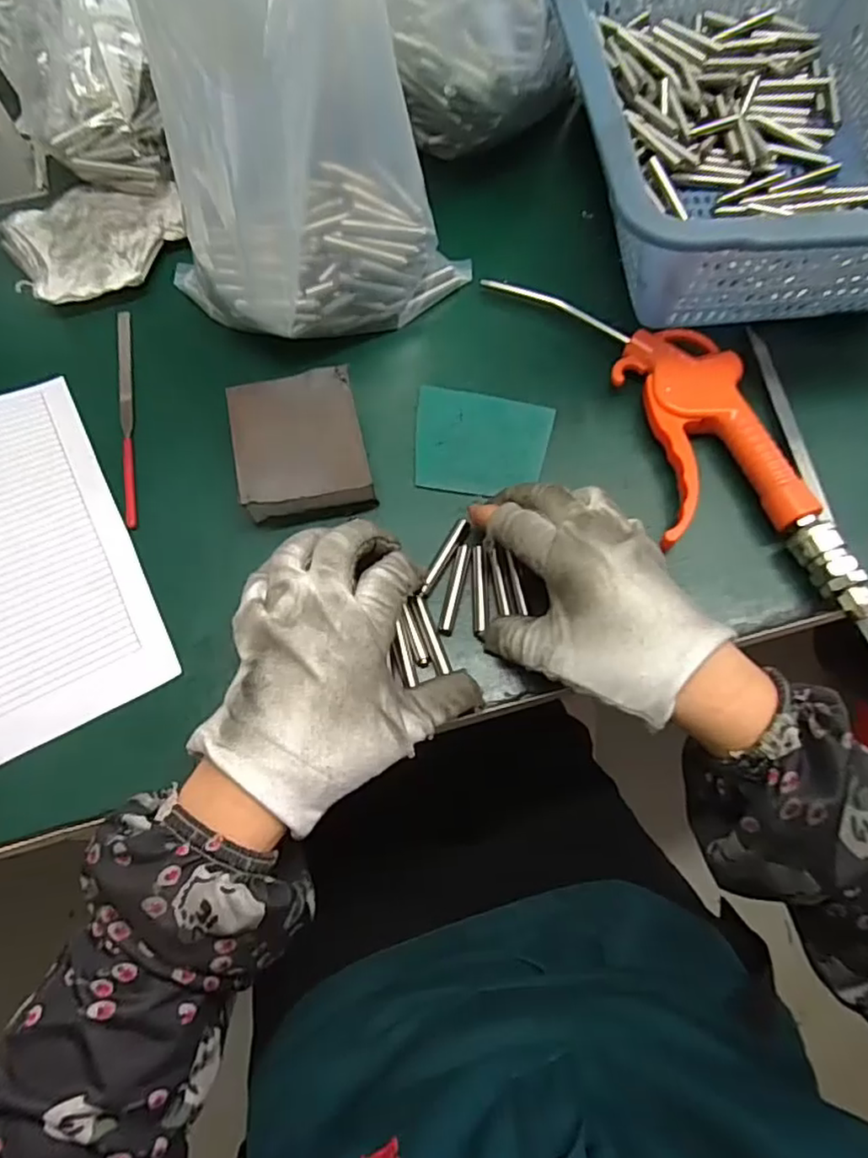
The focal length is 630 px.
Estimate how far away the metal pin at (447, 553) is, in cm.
32.9
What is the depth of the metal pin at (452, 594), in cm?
32.0
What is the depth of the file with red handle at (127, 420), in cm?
36.8
